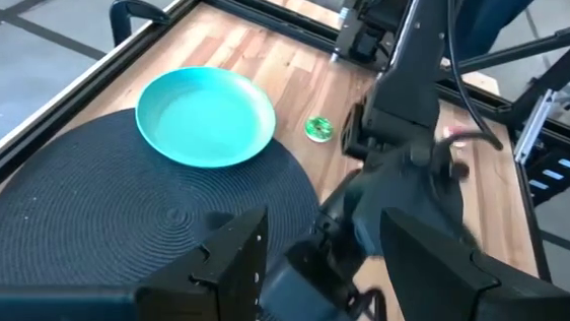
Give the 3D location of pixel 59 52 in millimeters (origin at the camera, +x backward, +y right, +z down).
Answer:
(-1765, -1171, -562)

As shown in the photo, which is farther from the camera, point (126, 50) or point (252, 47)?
point (252, 47)

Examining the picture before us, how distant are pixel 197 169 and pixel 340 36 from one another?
1.521 ft

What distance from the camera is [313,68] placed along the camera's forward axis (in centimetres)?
68.8

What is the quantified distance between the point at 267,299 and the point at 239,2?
71.5cm

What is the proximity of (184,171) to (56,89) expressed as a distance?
151.6 centimetres

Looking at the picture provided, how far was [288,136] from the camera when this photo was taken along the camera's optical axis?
0.554 metres

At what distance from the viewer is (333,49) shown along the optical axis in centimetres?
72.9

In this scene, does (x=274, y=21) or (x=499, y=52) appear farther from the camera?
(x=274, y=21)

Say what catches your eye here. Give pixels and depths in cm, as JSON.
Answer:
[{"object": "dark mat", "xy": [107, 233], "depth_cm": 39.0}]

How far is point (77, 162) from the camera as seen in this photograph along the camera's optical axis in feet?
1.427

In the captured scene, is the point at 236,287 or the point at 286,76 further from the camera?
the point at 286,76

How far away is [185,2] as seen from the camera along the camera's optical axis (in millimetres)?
697

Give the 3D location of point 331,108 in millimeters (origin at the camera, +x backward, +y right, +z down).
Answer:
(-625, 89, -99)

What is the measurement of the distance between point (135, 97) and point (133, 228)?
22.7 centimetres

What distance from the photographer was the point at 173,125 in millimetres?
505

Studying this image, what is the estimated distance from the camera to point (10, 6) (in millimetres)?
1907

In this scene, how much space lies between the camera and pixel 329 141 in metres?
0.568
